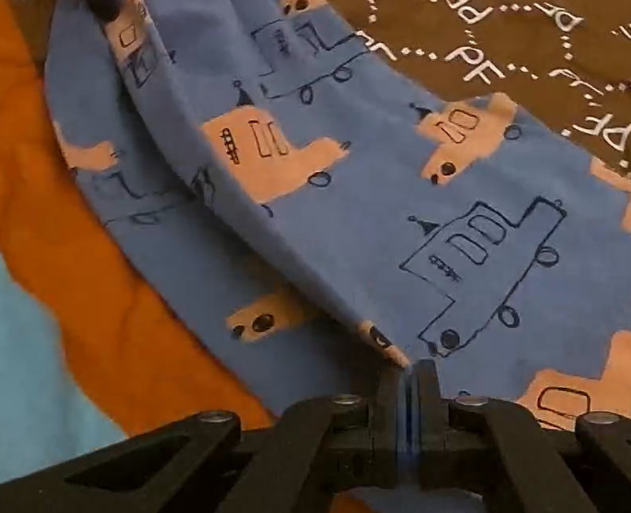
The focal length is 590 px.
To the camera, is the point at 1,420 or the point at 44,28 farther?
the point at 44,28

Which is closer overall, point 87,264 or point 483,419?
point 483,419

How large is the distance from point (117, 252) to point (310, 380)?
91 millimetres

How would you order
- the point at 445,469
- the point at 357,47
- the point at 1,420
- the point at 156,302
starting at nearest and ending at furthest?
the point at 445,469, the point at 1,420, the point at 156,302, the point at 357,47

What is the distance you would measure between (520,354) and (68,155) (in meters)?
0.206

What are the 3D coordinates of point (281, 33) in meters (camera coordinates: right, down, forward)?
(-0.021, -0.122, 0.313)

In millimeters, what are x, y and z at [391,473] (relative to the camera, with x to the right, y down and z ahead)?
(12, 37, 96)

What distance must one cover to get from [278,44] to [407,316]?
17.9cm

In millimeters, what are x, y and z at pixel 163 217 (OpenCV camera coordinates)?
(-61, -15, 234)

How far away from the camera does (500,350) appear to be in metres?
0.198

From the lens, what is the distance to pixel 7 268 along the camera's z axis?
0.641ft

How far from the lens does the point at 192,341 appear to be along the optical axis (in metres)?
0.194

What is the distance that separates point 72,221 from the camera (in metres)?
0.227

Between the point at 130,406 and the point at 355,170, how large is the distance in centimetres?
15.1

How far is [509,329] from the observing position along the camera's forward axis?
0.204 metres

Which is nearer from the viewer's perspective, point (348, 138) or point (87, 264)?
point (87, 264)

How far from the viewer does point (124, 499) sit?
67 millimetres

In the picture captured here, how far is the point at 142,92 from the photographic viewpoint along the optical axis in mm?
254

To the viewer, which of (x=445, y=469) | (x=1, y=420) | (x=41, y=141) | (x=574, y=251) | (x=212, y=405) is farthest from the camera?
(x=41, y=141)

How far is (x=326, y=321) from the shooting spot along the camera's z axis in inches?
7.87

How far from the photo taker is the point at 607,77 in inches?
14.22

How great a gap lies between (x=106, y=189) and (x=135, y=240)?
3.6 cm

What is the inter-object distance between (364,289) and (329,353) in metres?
0.034
